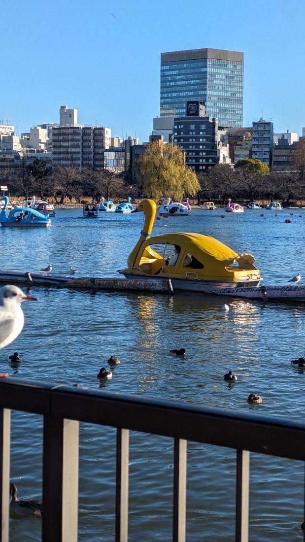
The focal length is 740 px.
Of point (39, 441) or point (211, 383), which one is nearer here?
point (39, 441)

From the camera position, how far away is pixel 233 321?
1763cm

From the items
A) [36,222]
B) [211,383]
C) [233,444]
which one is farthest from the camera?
[36,222]

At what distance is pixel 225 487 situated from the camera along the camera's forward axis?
25.9ft

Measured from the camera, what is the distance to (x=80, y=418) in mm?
2498

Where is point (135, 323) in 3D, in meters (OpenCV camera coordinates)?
(-0.40, 1.24, 17.34)

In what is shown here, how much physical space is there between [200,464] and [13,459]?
2151 millimetres

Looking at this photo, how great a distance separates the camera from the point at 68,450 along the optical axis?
8.45ft

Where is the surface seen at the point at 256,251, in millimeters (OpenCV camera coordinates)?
(5703, -1067, 40602)

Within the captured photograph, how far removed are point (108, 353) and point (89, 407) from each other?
1154 centimetres

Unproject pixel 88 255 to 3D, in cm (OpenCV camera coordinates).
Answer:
(-326, -80, 3797)

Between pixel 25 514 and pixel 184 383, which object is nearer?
pixel 25 514

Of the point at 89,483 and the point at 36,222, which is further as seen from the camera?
the point at 36,222

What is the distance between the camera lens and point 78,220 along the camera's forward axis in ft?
256

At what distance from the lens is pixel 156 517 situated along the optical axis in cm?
723

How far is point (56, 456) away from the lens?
2.58 meters

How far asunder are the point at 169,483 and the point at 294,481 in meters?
1.36

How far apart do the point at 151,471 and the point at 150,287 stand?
13379mm

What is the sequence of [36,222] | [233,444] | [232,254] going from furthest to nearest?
1. [36,222]
2. [232,254]
3. [233,444]

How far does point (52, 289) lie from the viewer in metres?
22.8

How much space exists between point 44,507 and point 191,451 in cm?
658

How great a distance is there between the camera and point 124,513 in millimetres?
2568

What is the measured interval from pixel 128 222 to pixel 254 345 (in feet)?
200
